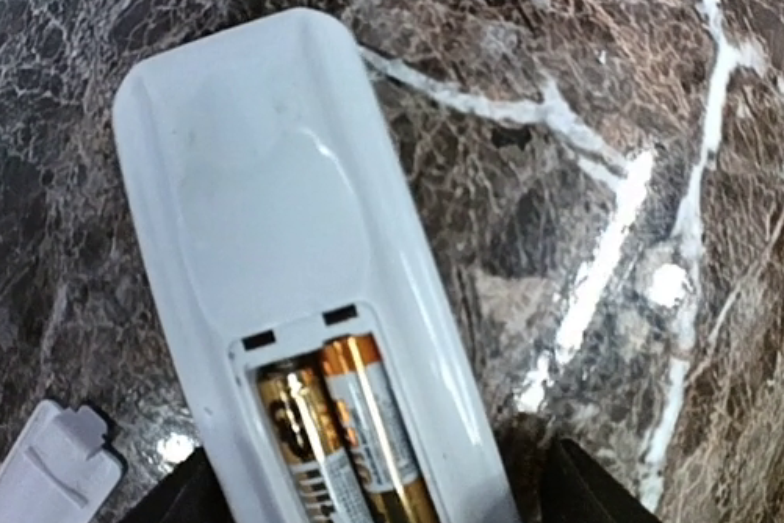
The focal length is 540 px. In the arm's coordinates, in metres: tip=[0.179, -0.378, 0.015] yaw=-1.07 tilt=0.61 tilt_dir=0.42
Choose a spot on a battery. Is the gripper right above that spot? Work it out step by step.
Battery: pixel (366, 412)
Where the gripper would land: (386, 473)
Offset right in the image: about -0.004 m
Offset up in the image: about 0.016 m
Image right, in the arm's axes = (cos(yaw), sin(yaw)) = (cos(-1.07), sin(-1.07)) = (0.480, -0.877)
Image up, in the arm's axes = (-sin(yaw), cos(yaw)) = (0.877, 0.480)
Move = offset right * image right + offset up * image up = -0.004 * (0.480, -0.877) + 0.016 * (0.877, 0.480) = (0.012, 0.011) m
New position = tip + move = (0.179, -0.378) + (0.012, 0.011) = (0.191, -0.367) m
Length of the move = sqrt(0.012^2 + 0.011^2) = 0.016 m
Lined up (within 0.02 m)? 0.016 < 0.02, so yes
